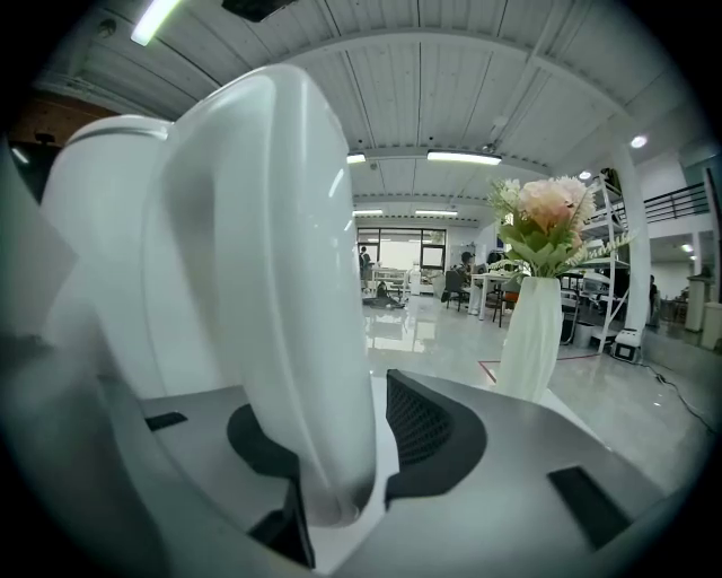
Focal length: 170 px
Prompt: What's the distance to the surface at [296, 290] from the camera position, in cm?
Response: Depth: 7.7 centimeters.

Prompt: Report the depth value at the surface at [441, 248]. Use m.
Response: Approximately 4.682 meters.

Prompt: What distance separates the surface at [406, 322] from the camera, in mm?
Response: Close to 2435 millimeters.

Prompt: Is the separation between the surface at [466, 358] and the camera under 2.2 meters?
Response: Yep

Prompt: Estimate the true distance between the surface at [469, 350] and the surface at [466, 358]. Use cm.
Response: Approximately 19.7 centimeters.

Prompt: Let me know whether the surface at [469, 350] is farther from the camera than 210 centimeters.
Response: Nope

